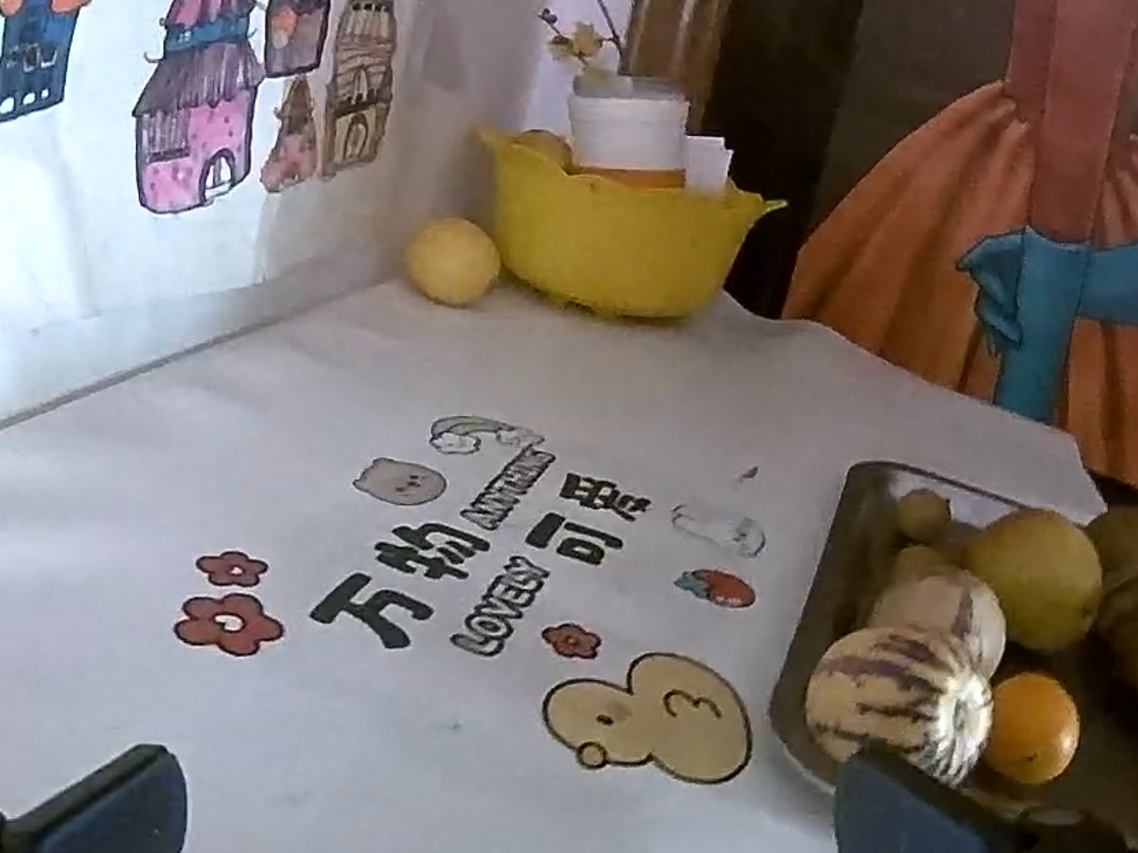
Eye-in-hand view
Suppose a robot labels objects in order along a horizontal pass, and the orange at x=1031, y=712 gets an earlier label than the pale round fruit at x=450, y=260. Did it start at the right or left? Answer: Right
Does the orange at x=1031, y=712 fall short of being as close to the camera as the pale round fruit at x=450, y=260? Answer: No
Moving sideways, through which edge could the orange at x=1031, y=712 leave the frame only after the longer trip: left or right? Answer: Left
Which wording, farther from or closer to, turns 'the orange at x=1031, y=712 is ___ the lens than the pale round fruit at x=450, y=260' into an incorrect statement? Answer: Farther from
